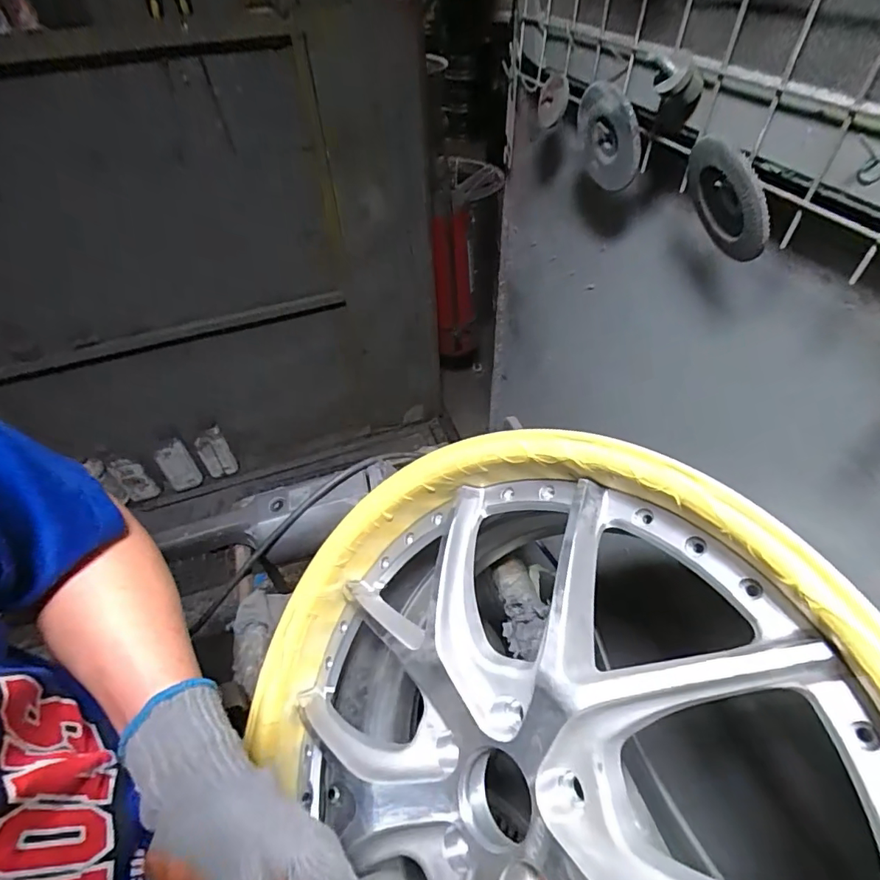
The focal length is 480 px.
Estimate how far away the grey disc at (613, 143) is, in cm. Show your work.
Opposite edges: (597, 81), (621, 191)
True span ≈ 11.7 cm
Span in pixels = sqrt((621 - 597)^2 + (191 - 81)^2) = 113 px
Depth = focal length * true span / span in pixels = 480 * 11.7 / 113 = 49.7 cm
